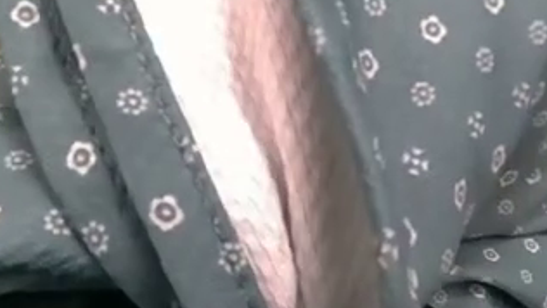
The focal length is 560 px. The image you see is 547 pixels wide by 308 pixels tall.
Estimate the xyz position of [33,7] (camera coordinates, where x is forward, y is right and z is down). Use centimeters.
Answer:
(8.0, -3.5, -2.1)

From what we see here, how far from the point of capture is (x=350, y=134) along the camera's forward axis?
7.8cm

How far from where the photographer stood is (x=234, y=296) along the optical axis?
0.067m

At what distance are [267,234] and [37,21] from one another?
0.045 meters

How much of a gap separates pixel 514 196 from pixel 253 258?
0.210 ft

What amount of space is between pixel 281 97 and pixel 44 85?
34 millimetres

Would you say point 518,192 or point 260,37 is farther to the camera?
point 518,192

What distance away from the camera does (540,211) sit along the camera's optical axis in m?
0.117

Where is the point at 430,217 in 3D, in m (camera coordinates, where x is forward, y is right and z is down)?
(0.083, 0.023, 0.009)

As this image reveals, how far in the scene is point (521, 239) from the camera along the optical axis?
0.115 m

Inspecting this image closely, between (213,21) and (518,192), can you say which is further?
(518,192)

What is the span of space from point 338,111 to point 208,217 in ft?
0.079

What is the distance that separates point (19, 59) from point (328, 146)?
46 millimetres

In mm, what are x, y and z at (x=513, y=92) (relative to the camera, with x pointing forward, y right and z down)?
(98, 41, -10)

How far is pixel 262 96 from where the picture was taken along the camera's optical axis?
8.2cm

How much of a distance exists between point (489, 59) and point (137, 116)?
2.37 inches

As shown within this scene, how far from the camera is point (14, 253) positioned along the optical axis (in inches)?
2.78

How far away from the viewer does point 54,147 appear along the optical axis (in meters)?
0.075

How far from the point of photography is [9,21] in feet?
0.260

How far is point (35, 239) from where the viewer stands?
0.235 feet

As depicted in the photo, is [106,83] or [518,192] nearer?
[106,83]
